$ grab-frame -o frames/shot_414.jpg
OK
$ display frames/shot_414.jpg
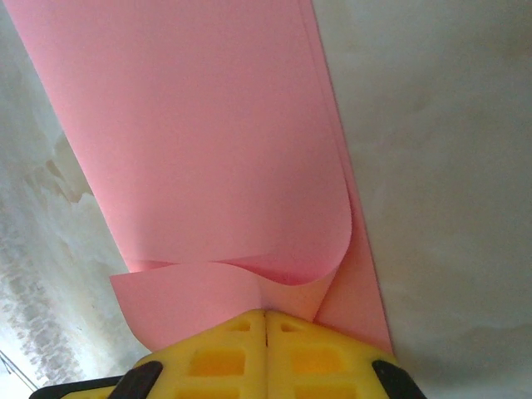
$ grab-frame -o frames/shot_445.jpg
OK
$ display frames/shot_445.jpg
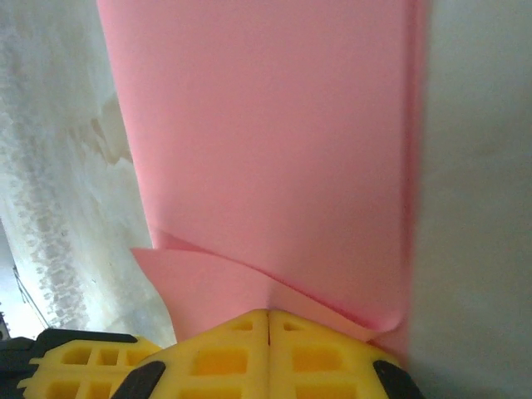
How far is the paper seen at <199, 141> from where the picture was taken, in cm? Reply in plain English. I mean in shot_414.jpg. Roughly 8.2cm.
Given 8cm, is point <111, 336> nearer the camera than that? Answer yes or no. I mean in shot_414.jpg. no
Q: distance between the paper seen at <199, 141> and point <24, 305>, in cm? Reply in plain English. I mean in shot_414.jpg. About 30.7cm.
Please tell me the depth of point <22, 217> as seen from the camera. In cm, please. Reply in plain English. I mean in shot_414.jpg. Around 19.7cm.
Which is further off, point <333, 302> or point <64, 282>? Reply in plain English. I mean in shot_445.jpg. My answer is point <64, 282>.
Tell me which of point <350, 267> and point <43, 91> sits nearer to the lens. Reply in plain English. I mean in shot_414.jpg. Point <350, 267> is nearer the lens.
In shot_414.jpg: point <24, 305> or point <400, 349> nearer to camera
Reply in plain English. That would be point <400, 349>.
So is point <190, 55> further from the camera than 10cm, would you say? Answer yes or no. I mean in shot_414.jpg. no
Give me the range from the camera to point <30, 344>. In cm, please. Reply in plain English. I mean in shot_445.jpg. Roughly 13.1cm from the viewpoint.
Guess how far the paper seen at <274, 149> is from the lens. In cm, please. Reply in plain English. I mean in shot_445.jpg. It's 7.5cm away.
